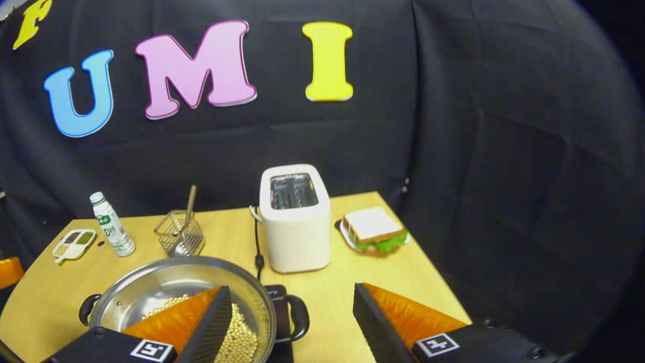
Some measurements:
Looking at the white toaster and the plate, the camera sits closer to the white toaster.
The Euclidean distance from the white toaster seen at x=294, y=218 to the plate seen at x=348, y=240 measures 18.9cm.
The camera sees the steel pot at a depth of 34.0cm.
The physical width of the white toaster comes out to 12.5cm.
